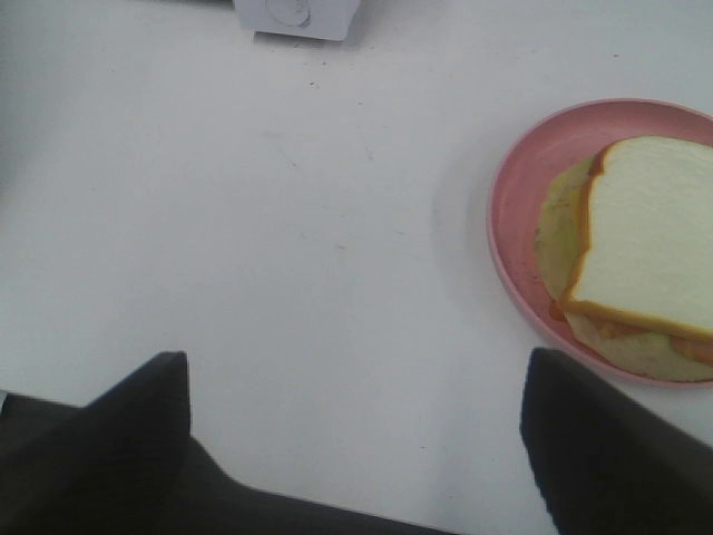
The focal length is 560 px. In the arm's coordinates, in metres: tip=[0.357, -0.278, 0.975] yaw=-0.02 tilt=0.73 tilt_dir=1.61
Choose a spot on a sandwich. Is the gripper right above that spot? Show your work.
Sandwich: at (652, 234)
Going straight down, the gripper lands at: (367, 435)
Error right in the image ≈ 0.175 m
Error up in the image ≈ 0.114 m
Image right, in the arm's axes = (cos(yaw), sin(yaw)) = (cos(-0.02), sin(-0.02)) = (1.000, -0.020)
Image up, in the arm's axes = (-sin(yaw), cos(yaw)) = (0.020, 1.000)
Move = error right × image right + error up × image up = 0.175 × (1.000, -0.020) + 0.114 × (0.020, 1.000) = (0.177, 0.111) m
New position = tip + move = (0.357, -0.278) + (0.177, 0.111) = (0.534, -0.167) m
Distance to move = √(0.177² + 0.111²) = 0.209 m
Lined up (within 0.02 m)? 0.209 ≥ 0.02, so no
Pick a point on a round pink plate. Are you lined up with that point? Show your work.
Round pink plate: at (511, 212)
Going straight down, the gripper lands at: (367, 435)
Error right in the image ≈ 0.106 m
Error up in the image ≈ 0.151 m
Image right, in the arm's axes = (cos(yaw), sin(yaw)) = (cos(-0.02), sin(-0.02)) = (1.000, -0.020)
Image up, in the arm's axes = (-sin(yaw), cos(yaw)) = (0.020, 1.000)
Move = error right × image right + error up × image up = 0.106 × (1.000, -0.020) + 0.151 × (0.020, 1.000) = (0.109, 0.149) m
New position = tip + move = (0.357, -0.278) + (0.109, 0.149) = (0.466, -0.129) m
Distance to move = √(0.109² + 0.149²) = 0.185 m
Lined up (within 0.02 m)? 0.185 ≥ 0.02, so no
